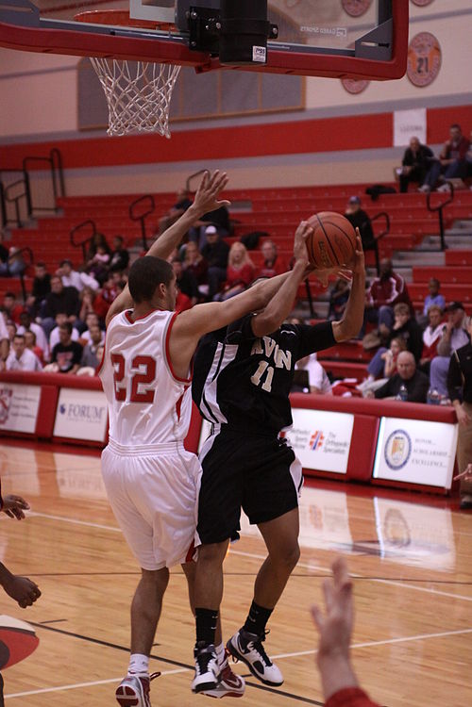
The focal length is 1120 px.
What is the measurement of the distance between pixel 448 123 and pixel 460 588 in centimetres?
1373

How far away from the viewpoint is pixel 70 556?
8.59m

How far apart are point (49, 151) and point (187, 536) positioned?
2320 centimetres

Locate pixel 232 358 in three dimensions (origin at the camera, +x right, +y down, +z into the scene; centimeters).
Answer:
(-2, 3, 542)

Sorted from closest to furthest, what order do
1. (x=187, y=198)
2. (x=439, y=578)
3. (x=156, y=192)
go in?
(x=439, y=578) < (x=187, y=198) < (x=156, y=192)

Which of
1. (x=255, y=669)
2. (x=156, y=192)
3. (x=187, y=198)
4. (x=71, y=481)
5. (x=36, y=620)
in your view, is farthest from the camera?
(x=156, y=192)

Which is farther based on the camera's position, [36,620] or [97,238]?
[97,238]

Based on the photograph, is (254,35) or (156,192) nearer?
(254,35)

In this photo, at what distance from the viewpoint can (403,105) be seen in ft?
68.1

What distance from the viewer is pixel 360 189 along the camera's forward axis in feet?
68.0

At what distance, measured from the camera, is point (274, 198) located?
22.0 m

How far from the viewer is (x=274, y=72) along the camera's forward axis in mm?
6680

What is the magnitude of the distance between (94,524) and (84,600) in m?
2.71

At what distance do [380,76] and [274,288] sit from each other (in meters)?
2.30

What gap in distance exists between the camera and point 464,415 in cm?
1095

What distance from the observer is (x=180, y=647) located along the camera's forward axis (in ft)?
20.4

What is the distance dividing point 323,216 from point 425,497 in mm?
6557

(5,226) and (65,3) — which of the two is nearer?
(65,3)

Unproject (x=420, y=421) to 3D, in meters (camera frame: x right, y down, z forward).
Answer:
(1.94, 0.72, 11.73)

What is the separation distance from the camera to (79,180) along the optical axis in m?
26.6

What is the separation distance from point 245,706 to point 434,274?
12.8 m

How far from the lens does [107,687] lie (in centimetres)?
546

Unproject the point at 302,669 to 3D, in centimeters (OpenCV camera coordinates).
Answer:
(35, 166, 585)
